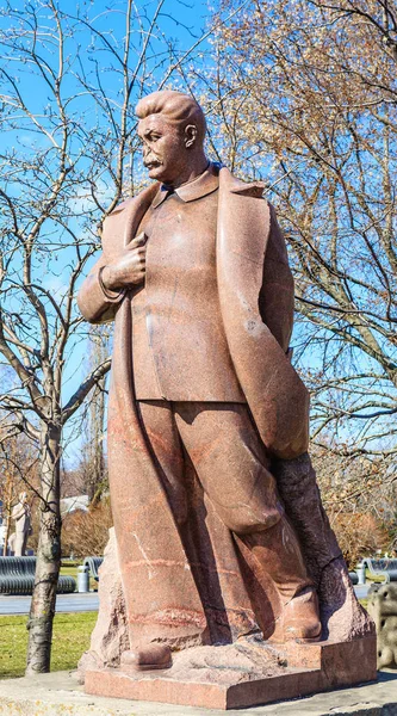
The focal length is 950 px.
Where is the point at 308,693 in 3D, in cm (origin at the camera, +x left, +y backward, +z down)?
(-43, -373, 132)

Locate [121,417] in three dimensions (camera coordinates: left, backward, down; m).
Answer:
(0.33, -4.04, 0.25)

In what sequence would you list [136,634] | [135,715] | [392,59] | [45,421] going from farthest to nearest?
[392,59], [45,421], [136,634], [135,715]

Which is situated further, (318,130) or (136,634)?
(318,130)

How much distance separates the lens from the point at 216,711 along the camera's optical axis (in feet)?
10.9

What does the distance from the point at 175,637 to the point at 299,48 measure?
9.71 m

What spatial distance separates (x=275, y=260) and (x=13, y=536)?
30.0 meters

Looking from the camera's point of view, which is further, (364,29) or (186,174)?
(364,29)

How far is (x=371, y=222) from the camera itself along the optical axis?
11.6 m

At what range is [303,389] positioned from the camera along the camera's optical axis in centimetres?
405

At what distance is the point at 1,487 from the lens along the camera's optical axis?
108 feet

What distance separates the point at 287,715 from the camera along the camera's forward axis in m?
3.29

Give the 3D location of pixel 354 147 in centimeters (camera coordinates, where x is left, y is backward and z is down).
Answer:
(-200, -1212, -269)

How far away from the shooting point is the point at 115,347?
4164 millimetres

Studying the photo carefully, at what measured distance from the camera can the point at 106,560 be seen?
4246 millimetres

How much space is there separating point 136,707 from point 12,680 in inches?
35.0

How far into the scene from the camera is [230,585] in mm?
3984

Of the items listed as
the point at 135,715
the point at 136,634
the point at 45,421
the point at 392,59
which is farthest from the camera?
the point at 392,59

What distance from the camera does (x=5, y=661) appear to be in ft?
35.6

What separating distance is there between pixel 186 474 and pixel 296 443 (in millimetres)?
491

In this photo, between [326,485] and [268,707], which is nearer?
[268,707]

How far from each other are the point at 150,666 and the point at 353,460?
8.92 metres

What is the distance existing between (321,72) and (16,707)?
9.58m
